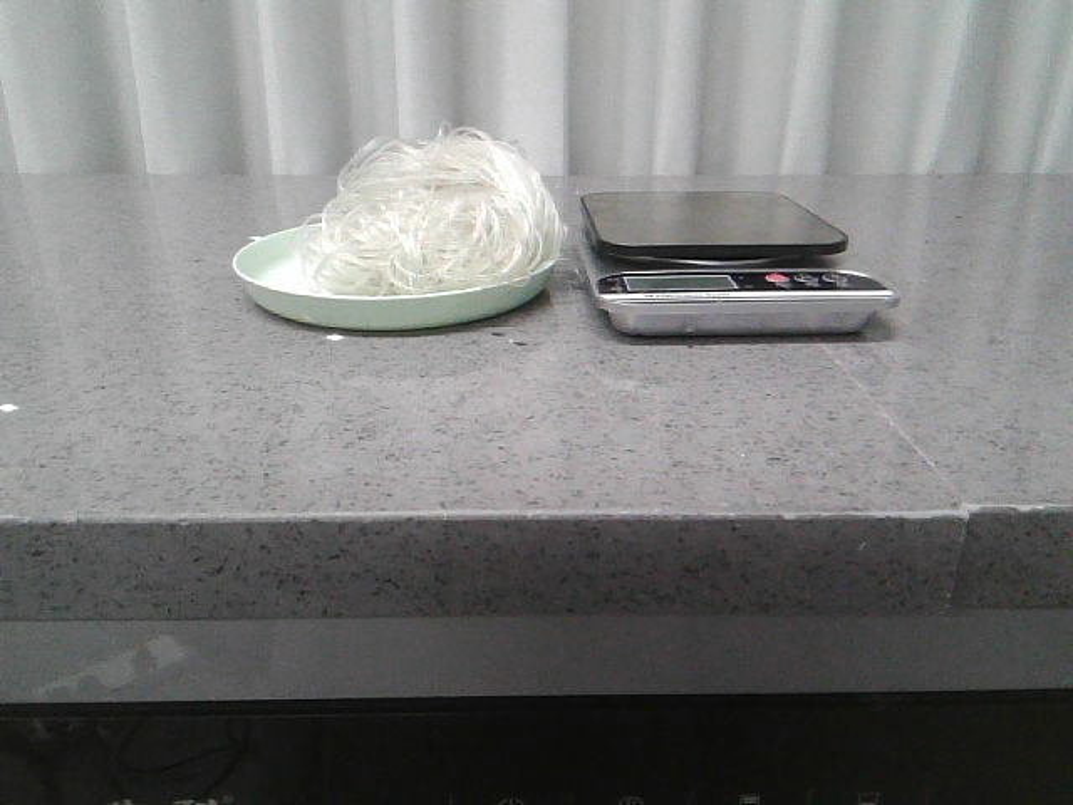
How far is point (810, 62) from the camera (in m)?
0.806
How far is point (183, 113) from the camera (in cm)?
83.4
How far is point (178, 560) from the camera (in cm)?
26.4
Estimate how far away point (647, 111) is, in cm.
87.3
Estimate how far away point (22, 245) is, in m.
0.977
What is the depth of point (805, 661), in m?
0.306
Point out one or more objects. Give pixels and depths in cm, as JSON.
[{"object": "white vermicelli noodle bundle", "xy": [451, 208], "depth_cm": 41.3}, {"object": "silver black kitchen scale", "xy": [658, 264], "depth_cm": 44.4}, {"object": "white pleated curtain", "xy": [89, 88], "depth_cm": 86.1}]
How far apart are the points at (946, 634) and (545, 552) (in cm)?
15.7
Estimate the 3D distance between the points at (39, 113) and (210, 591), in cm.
77.5
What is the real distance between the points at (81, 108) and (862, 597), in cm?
90.2
